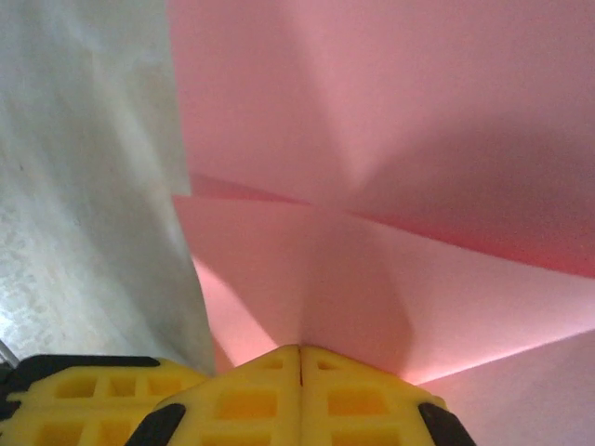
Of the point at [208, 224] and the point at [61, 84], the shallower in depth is the point at [208, 224].
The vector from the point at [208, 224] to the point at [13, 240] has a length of 20.5cm.
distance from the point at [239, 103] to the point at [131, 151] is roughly 5.2cm
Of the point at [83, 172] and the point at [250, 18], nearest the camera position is the point at [250, 18].
